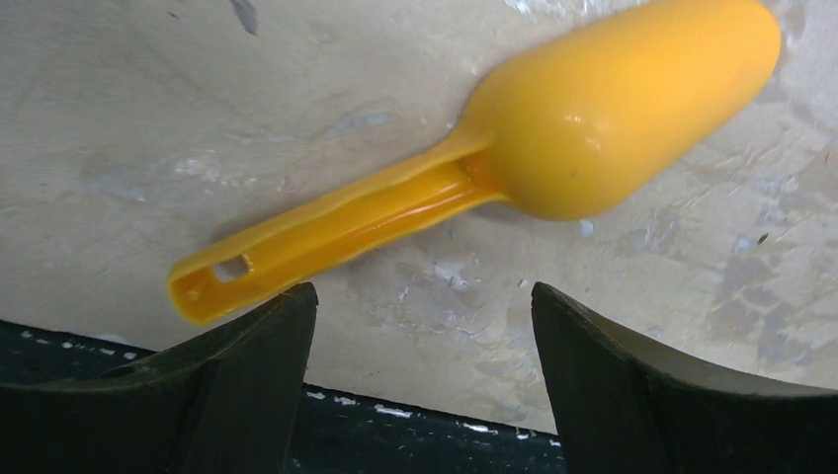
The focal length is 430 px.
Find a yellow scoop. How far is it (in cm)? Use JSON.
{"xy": [589, 111], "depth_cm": 12.5}
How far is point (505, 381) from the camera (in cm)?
20.6
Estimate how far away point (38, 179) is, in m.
0.152
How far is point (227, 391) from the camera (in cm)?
8.2
